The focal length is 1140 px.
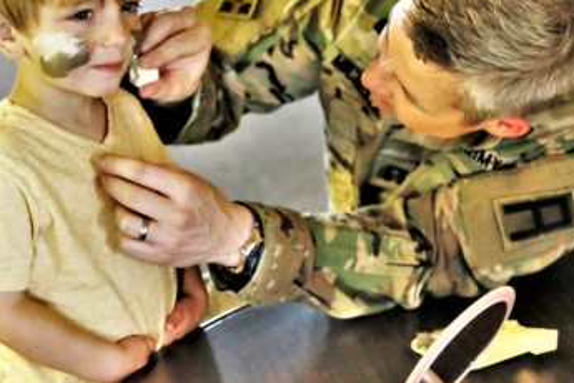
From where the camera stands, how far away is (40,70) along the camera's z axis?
1123 mm

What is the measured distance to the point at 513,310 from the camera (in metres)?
1.31

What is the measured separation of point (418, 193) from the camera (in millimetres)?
1361

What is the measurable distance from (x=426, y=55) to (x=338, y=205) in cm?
47

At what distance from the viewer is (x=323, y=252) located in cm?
128

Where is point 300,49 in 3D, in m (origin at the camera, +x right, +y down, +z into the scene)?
(0.02, -0.19, 1.55)

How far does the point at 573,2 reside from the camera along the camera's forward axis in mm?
1260

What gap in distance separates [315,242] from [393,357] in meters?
0.15

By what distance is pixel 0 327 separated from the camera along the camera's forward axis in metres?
1.15

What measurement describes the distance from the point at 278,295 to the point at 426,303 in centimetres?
18

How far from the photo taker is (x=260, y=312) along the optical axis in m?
1.31

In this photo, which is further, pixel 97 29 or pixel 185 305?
pixel 185 305

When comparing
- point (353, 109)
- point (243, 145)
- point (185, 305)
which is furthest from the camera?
point (243, 145)

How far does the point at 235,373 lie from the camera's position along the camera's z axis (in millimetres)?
1202

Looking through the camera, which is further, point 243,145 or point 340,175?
point 243,145

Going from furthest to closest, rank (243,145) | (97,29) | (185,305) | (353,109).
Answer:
(243,145), (353,109), (185,305), (97,29)

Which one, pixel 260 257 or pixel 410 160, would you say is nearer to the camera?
pixel 260 257

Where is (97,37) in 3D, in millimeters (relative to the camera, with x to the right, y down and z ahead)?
(-186, -151, 1106)

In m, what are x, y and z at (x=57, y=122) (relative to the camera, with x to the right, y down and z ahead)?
(-0.24, -0.07, 1.16)

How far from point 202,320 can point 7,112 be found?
348mm

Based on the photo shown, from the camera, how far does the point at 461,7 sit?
124 centimetres

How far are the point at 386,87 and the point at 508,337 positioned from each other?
1.07 feet

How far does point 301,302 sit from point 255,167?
1.90 meters
